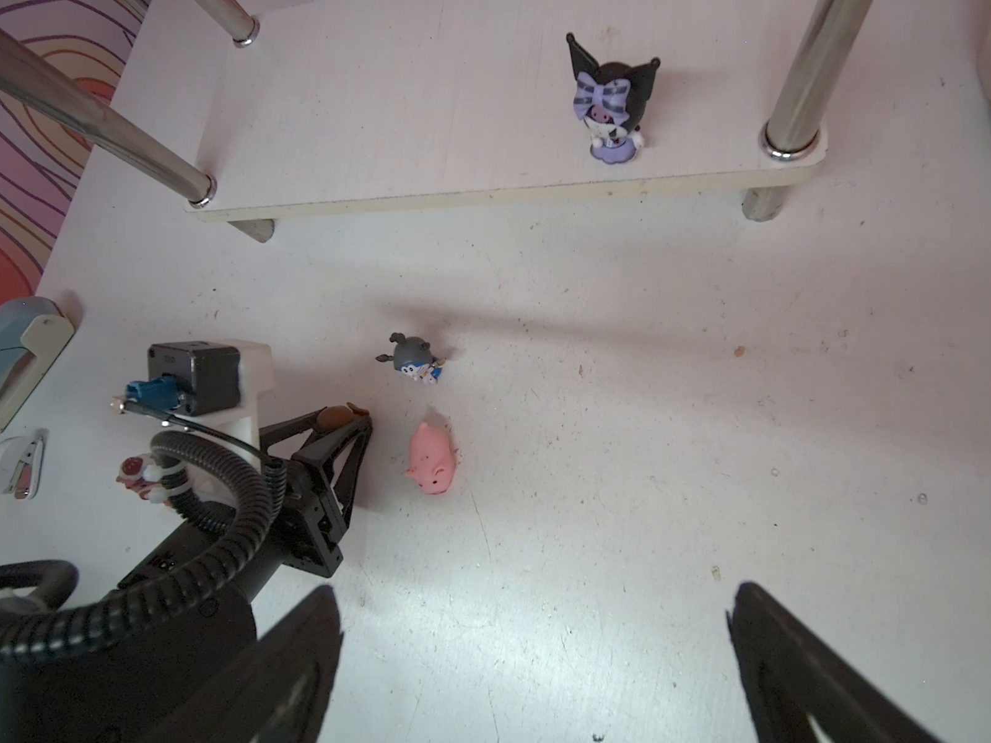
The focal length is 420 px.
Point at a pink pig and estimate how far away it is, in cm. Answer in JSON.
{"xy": [431, 455], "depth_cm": 30.9}
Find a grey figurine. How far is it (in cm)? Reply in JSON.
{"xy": [414, 362], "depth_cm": 31.5}
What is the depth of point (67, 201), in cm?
57.5
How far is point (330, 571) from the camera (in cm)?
26.4
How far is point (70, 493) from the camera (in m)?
0.43
